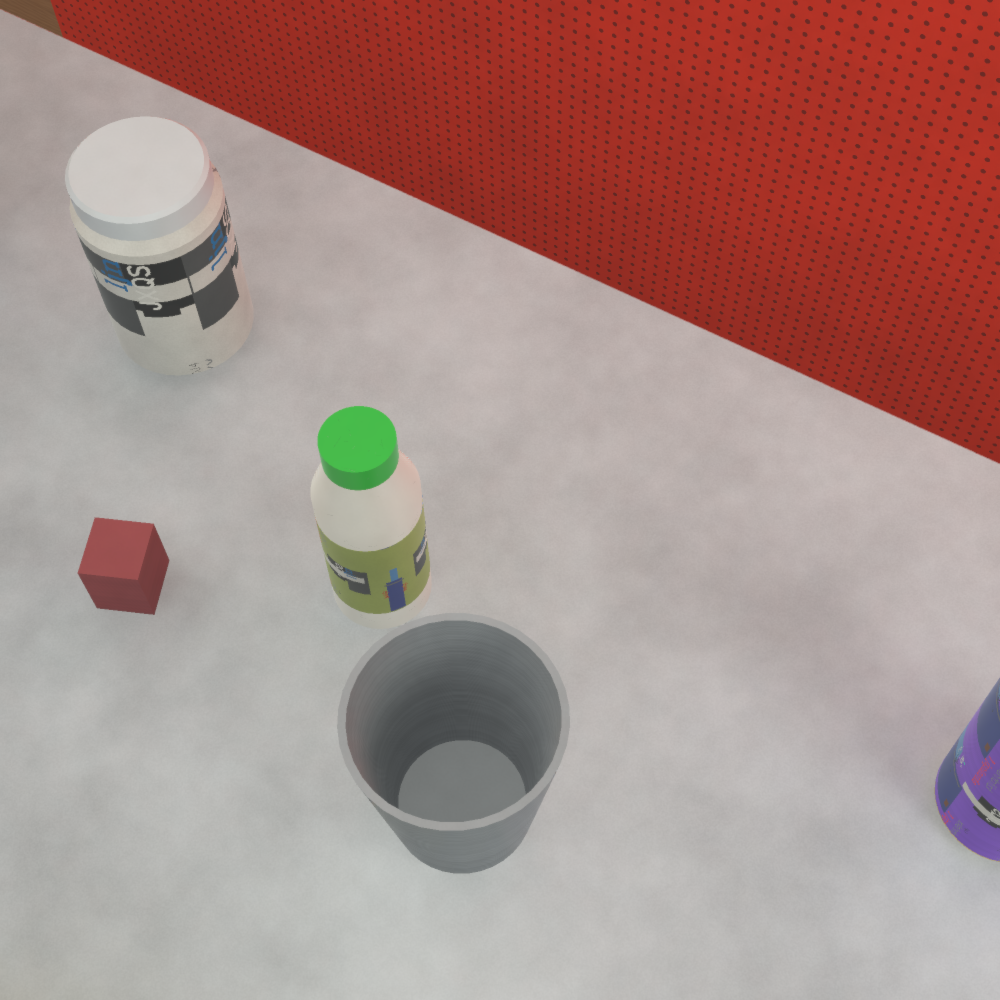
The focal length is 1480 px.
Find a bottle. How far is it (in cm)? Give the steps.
Location: (370, 519)
Opposite edges: (318, 527), (423, 506)
Apparent span = √((423 − 318)² + (527 − 506)²) = 107 px
Physical span ≈ 4.2 cm
Depth = focal length × physical span / apparent span = 1480 × 4.2 / 107 = 58.1 cm
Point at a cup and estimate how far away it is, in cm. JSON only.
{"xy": [455, 736], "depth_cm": 61.8}
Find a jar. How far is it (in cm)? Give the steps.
Location: (160, 244)
Opposite edges: (117, 121), (209, 368)
Apparent span = √((209 − 117)² + (368 − 121)²) = 264 px
Physical span ≈ 12.3 cm
Depth = focal length × physical span / apparent span = 1480 × 12.3 / 264 = 69.0 cm
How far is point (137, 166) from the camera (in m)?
0.64
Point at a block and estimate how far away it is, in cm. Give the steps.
Location: (124, 565)
Opposite edges: (81, 561), (166, 570)
Apparent span = √((166 − 81)² + (570 − 561)²) = 85 px
Physical span ≈ 3.9 cm
Depth = focal length × physical span / apparent span = 1480 × 3.9 / 85 = 67.9 cm
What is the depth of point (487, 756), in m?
0.62
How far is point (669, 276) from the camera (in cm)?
112.7
